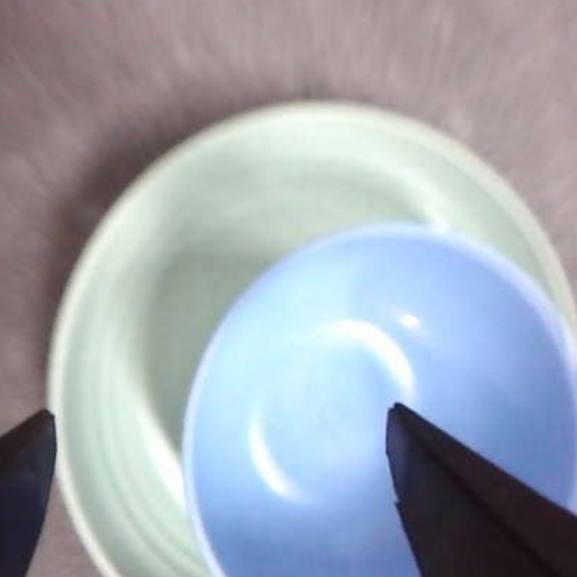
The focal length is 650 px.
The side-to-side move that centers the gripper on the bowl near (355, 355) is 5.0cm right.
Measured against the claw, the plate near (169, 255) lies left.
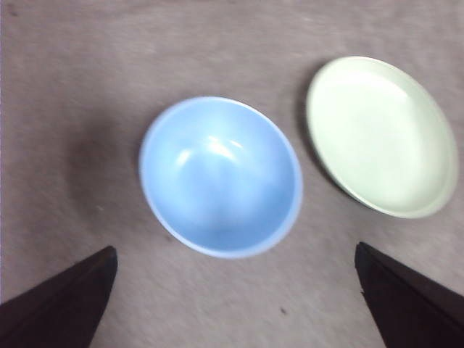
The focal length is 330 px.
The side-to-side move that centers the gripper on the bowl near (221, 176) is 1.6cm left.
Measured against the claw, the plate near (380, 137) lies right.
